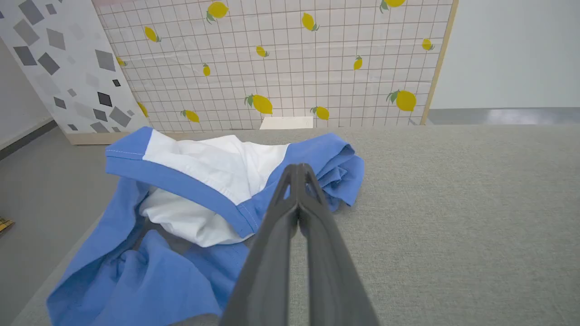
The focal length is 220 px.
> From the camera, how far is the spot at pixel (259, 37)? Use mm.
820
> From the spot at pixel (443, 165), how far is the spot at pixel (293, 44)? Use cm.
68.6
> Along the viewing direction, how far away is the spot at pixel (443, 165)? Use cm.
33.3
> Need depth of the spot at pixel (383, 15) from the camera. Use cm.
74.4
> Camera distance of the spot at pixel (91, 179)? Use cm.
101.4
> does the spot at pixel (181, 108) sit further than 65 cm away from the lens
Yep.
